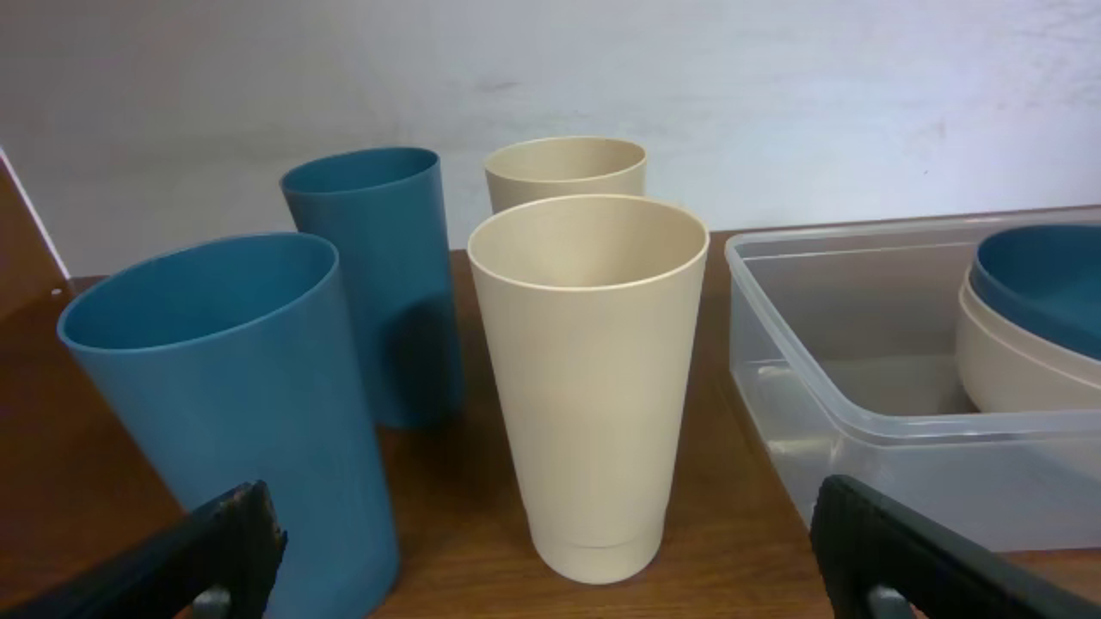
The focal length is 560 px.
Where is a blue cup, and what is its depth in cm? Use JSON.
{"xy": [365, 196], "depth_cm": 28.4}
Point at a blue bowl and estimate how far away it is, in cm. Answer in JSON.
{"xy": [1038, 260], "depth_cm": 35.0}
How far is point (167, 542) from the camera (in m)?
0.07
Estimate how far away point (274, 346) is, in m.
0.18
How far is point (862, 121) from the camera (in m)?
0.57
